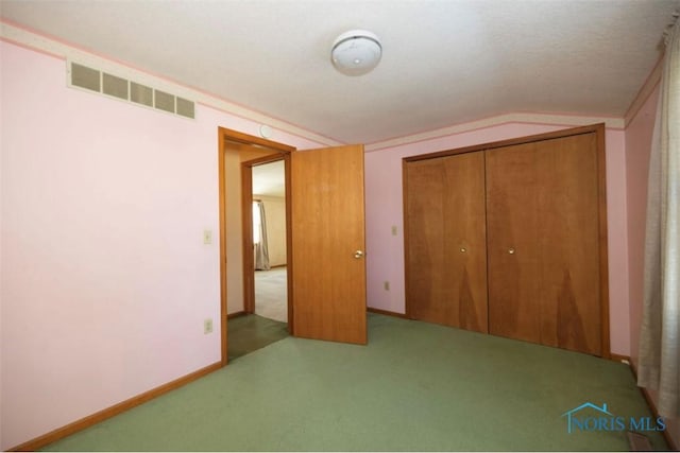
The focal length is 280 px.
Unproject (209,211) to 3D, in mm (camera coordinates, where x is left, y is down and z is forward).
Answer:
(1051, -120, 2275)

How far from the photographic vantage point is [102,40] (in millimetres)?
1586

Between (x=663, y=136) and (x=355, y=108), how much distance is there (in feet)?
6.55

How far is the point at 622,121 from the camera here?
233 centimetres

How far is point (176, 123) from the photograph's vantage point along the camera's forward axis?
208 cm

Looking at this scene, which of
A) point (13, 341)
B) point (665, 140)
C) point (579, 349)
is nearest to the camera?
point (665, 140)

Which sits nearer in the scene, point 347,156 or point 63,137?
point 63,137

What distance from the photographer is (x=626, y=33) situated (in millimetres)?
1391

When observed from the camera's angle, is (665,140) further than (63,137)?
No

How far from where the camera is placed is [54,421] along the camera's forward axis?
154 centimetres

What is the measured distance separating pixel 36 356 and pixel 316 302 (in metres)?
1.94

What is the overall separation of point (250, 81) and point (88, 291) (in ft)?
5.65

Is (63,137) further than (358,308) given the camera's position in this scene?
No

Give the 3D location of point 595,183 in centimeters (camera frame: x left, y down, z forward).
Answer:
(-221, -38, 244)

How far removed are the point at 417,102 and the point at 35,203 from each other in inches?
105

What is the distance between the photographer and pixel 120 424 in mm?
1658

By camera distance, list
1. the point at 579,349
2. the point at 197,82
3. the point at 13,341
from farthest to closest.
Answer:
the point at 579,349
the point at 197,82
the point at 13,341

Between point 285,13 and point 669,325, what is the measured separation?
2.18 metres

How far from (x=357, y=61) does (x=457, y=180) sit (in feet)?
6.37

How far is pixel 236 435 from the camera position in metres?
1.55

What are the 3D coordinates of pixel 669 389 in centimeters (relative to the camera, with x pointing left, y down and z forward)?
(-135, 67, 115)

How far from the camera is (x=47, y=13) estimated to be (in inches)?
54.1

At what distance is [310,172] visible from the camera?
2873 mm
